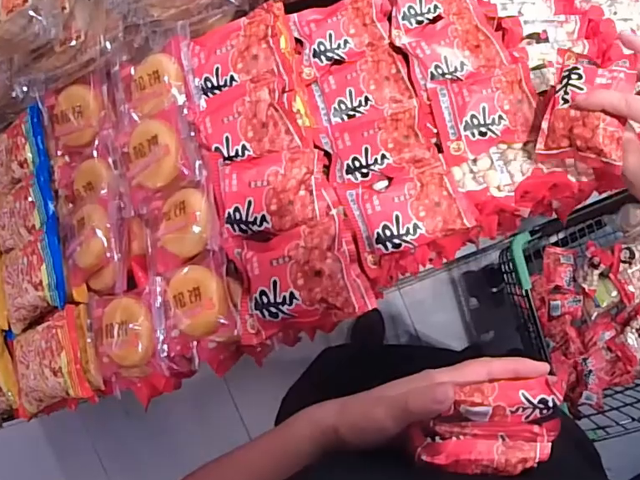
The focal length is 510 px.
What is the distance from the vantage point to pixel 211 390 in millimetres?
1542

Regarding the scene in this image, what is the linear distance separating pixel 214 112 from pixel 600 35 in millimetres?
390

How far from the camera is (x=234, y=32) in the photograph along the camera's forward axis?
1.352 feet

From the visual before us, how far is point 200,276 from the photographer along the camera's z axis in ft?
1.33

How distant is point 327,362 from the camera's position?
156.5cm

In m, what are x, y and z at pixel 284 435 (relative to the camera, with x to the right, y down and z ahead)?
(-0.035, 0.145, 0.369)

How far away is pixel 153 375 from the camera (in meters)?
0.43

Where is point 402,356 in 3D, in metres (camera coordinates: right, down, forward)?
(0.234, 0.348, 1.500)

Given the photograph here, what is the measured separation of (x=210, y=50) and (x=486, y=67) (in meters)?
0.25

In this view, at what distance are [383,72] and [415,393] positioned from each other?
11.32 inches

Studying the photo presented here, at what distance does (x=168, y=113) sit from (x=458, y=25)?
0.914ft

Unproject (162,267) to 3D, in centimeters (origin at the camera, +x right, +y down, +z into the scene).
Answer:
(-13.7, 2.4, 42.5)

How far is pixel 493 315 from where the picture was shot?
141.4cm

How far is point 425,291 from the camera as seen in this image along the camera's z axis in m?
1.44

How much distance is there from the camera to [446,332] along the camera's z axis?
1.44 m

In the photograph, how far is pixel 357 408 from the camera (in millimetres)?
346
